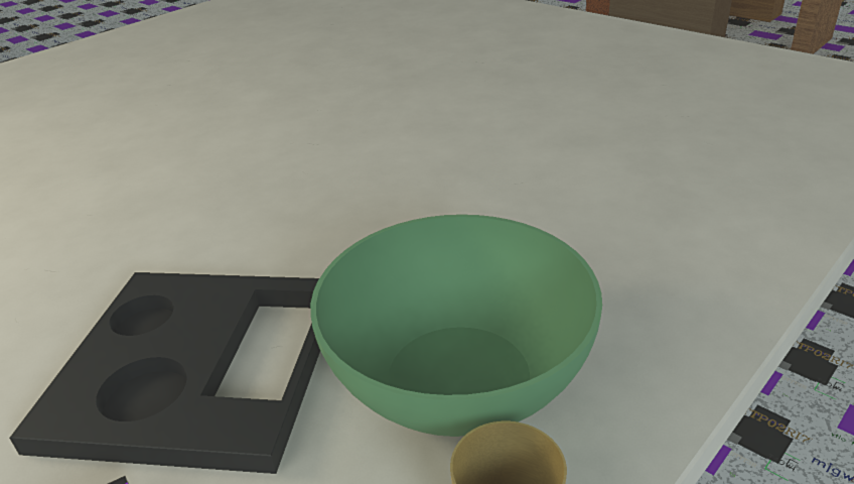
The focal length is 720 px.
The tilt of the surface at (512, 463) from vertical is 7 degrees.
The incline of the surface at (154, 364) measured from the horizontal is 90 degrees.
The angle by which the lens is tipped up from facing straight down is 55 degrees.
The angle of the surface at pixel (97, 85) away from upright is 90 degrees.
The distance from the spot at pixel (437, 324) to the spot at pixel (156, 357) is 178 millimetres.
